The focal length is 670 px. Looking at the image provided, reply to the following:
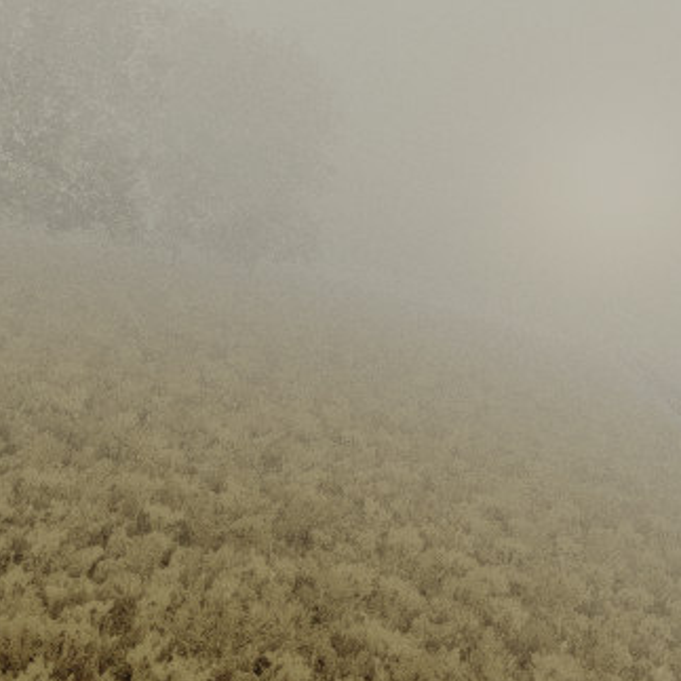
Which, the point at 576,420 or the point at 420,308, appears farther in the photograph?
the point at 420,308

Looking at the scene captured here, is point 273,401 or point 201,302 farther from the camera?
point 201,302

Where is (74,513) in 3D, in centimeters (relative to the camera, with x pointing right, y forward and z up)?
(-369, 957, -235)

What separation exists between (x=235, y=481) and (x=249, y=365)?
29.3 feet

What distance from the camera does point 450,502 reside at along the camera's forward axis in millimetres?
13975

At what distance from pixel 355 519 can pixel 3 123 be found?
63.0 ft

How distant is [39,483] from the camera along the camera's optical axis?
9.93m

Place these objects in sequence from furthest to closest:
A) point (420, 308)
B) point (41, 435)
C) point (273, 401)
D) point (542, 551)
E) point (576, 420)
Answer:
1. point (420, 308)
2. point (576, 420)
3. point (273, 401)
4. point (542, 551)
5. point (41, 435)

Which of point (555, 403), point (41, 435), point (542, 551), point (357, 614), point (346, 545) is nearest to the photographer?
point (357, 614)

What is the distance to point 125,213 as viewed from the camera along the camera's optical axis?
29280 millimetres

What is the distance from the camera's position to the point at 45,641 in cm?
708

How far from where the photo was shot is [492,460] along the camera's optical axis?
685 inches

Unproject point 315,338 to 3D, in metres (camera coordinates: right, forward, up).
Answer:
(-1.06, 28.09, 0.19)

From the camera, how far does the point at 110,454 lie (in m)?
11.9

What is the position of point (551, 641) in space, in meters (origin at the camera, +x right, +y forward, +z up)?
(2.82, 9.48, -3.99)

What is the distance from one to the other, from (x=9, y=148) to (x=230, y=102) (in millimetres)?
15989

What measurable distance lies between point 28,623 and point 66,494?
3547 millimetres

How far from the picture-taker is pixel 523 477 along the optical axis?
17182mm

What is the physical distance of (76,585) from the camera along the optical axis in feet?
26.4

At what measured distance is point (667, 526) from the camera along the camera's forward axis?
1559 cm

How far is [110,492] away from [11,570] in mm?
2066

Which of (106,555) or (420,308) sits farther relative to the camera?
(420,308)
